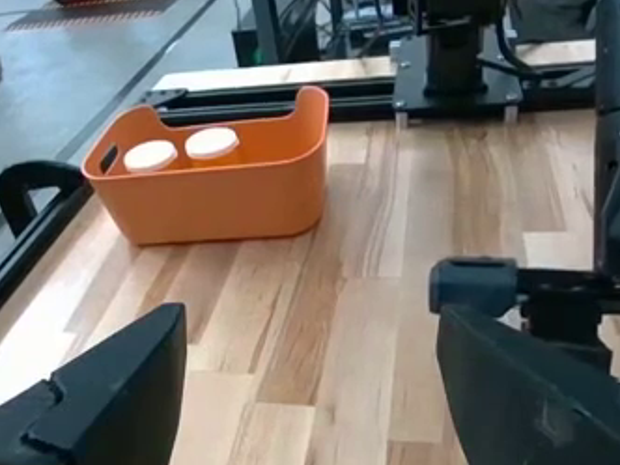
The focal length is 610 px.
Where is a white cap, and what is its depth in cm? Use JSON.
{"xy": [213, 140], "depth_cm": 53.1}
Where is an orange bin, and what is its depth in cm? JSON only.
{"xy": [254, 198], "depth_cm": 47.0}
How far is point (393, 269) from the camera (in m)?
0.446
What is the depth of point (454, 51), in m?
0.592
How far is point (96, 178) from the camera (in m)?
0.478
